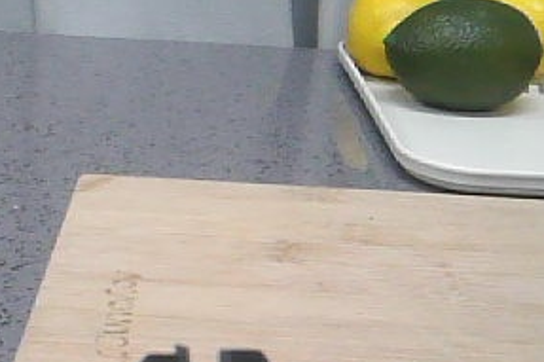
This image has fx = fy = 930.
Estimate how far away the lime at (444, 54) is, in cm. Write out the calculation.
True span ~ 8.4 cm
Edges: (387, 54), (541, 54)
Span in the image = 541 - 387 = 154 px
Depth = focal length * true span / span in the image = 930 * 8.4 / 154 = 50.7 cm
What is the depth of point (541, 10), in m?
0.587
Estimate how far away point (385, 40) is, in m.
0.550
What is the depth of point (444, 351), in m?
0.278
